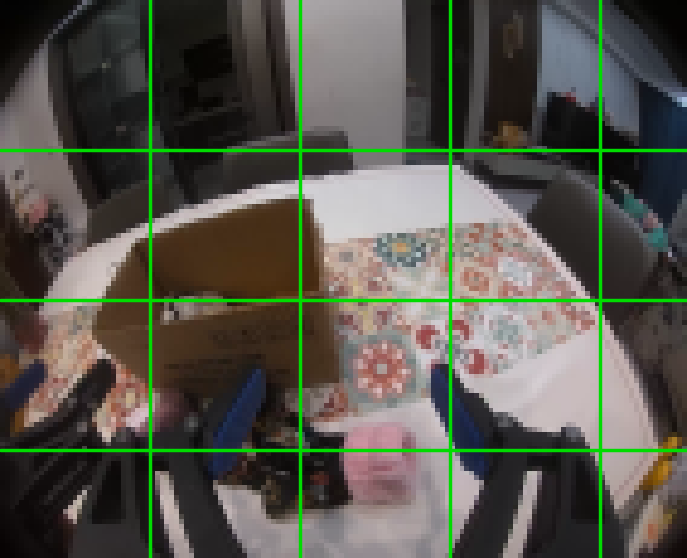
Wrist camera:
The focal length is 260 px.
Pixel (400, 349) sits 32 cm from the camera.
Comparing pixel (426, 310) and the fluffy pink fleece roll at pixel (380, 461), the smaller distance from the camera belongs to the fluffy pink fleece roll at pixel (380, 461).
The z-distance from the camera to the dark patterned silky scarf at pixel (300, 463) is 20 cm.
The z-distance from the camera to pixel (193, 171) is 288 cm.
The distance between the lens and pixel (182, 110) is 244 cm.
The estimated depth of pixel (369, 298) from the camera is 37 cm.
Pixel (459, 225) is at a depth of 48 cm.
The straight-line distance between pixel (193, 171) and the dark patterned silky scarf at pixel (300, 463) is 385 cm.
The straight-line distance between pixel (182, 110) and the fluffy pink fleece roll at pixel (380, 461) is 419 cm.
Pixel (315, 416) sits 27 cm from the camera.
